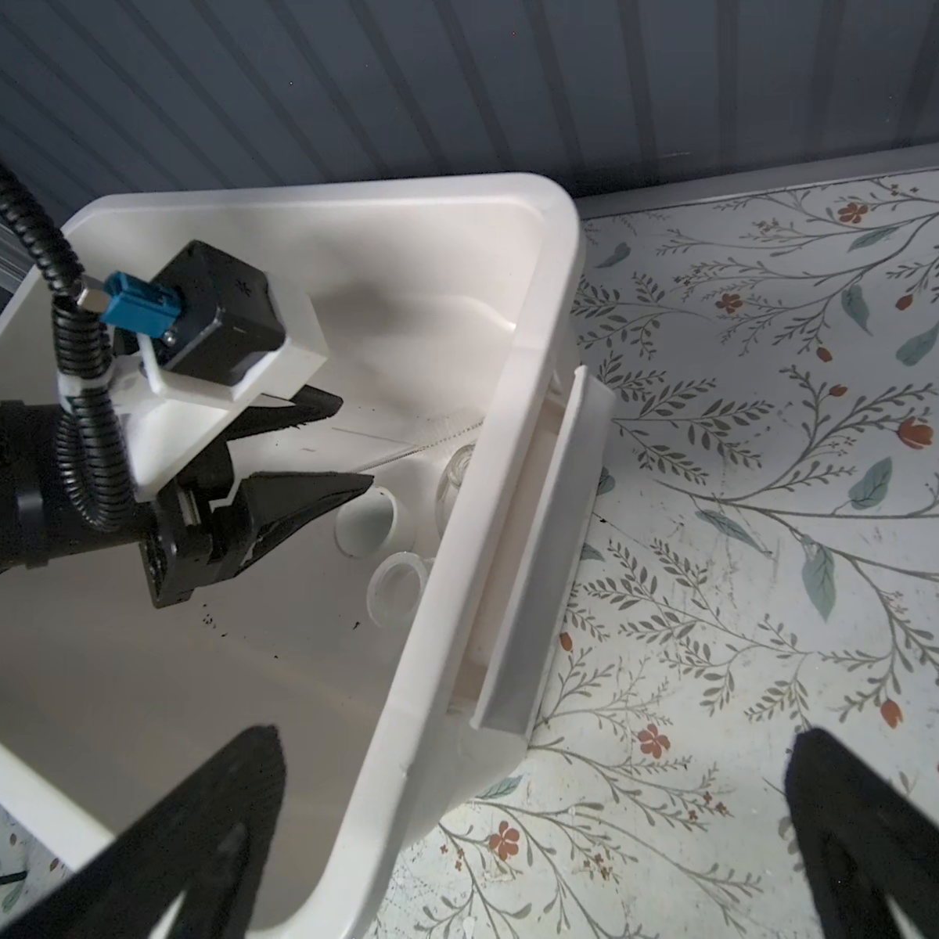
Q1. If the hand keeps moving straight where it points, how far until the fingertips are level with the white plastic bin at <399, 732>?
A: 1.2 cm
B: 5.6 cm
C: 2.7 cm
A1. C: 2.7 cm

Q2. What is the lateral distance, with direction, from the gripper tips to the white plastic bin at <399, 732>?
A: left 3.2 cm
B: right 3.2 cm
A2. A: left 3.2 cm

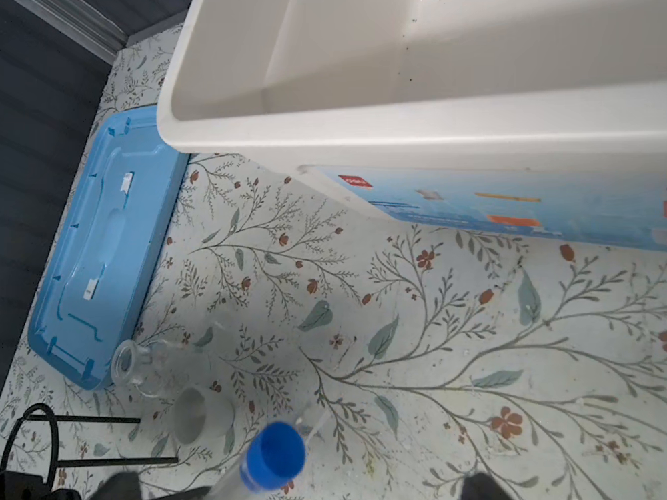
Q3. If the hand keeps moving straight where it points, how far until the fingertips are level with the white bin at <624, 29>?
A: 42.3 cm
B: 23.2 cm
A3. B: 23.2 cm

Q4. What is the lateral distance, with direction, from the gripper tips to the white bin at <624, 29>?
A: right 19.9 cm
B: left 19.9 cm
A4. A: right 19.9 cm

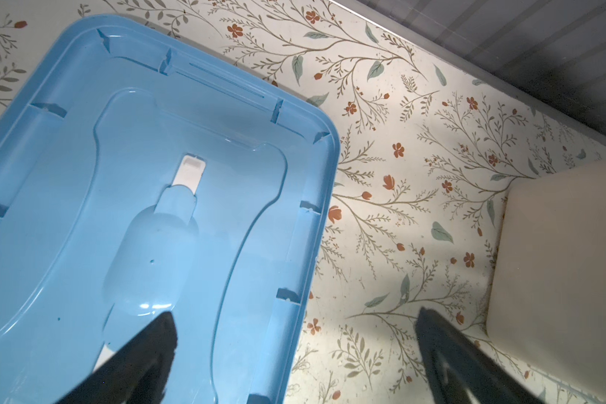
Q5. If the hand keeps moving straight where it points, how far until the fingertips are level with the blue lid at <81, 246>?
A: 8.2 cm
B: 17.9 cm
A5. A: 8.2 cm

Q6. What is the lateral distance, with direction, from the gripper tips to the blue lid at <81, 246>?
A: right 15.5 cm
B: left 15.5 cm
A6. B: left 15.5 cm

